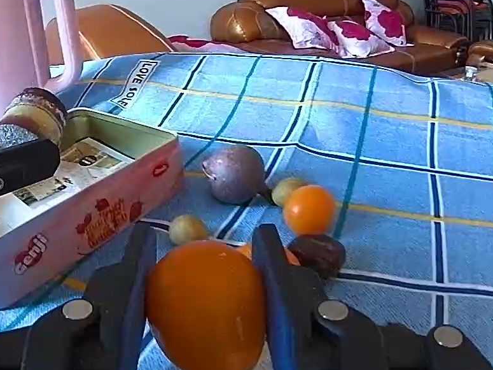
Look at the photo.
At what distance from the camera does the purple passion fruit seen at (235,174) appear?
roughly 29.2 cm
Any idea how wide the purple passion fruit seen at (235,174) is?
roughly 4.5 cm
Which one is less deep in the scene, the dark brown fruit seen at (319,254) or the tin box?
the dark brown fruit
